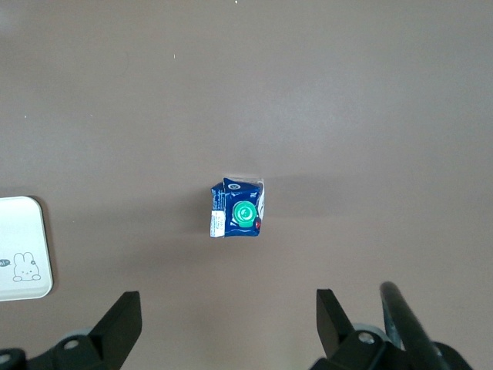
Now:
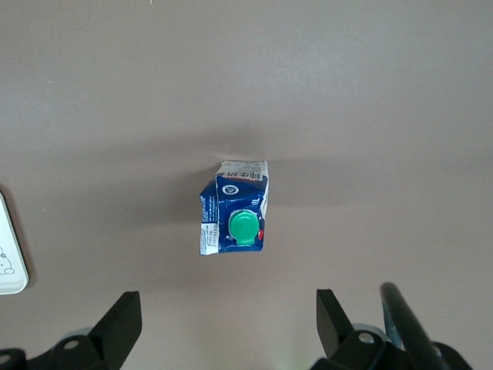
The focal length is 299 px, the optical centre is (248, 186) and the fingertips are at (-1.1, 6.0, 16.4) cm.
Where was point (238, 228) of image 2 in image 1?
[240, 214]
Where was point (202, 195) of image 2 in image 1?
[213, 188]
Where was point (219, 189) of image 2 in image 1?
[226, 186]
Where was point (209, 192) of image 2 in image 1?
[218, 187]
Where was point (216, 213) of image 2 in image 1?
[223, 202]
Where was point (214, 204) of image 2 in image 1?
[222, 195]
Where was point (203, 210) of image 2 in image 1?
[213, 200]
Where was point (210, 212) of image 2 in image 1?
[219, 201]
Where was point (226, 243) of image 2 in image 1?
[230, 226]
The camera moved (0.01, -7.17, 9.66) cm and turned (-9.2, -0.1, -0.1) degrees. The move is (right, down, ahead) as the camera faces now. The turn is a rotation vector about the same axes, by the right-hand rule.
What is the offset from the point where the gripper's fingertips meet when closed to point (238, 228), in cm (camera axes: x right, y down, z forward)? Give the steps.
Same point in image 1: (240, 214)
Lens distortion: small
With the camera's turn undone = (240, 214) rotated by (9.2, 0.1, 0.1) degrees = (241, 166)
Parallax in y = 166 - 228 = -62 px
Pixels from centre = 166 - 186 = -20 px
Depth = (focal length * move down - pixels from centre * move ahead) / parallax = (299 * (-7.17) - (-20) * 9.66) / (-62) = (-2143.83 - (-193.2)) / (-62) = -1950.63 / (-62) = 31.5 cm
Right of the camera = (x - centre x) * depth / focal length = (238 - 248) * 31.5 / 299 = -1.1 cm
Down from the camera = (y - centre y) * depth / focal length = (228 - 186) * 31.5 / 299 = 4.4 cm
From the fingertips = (right, down, depth) - fingertips = (-1.1, 4.4, 31.5) - (-1.1, 6.0, 16.4) = (0.0, -1.6, 15.1) cm
Is that point where the fingertips would close? no
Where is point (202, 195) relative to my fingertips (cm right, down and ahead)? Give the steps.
Same point in image 1: (213, 188)
Lens distortion: small
With the camera's turn undone = (213, 188) rotated by (9.2, 0.1, 0.1) degrees = (213, 140)
Parallax in y = 140 - 195 = -55 px
Pixels from centre = 140 - 186 = -46 px
Depth = (focal length * move down - pixels from centre * move ahead) / parallax = (299 * (-7.17) - (-46) * 9.66) / (-55) = (-2143.83 - (-444.36)) / (-55) = -1699.47 / (-55) = 30.9 cm
Right of the camera = (x - centre x) * depth / focal length = (202 - 248) * 30.9 / 299 = -4.8 cm
Down from the camera = (y - centre y) * depth / focal length = (195 - 186) * 30.9 / 299 = 0.9 cm
From the fingertips = (right, down, depth) - fingertips = (-4.8, 0.9, 30.9) - (-1.1, 6.0, 16.4) = (-3.7, -5.1, 14.5) cm
Is that point where the fingertips would close? no
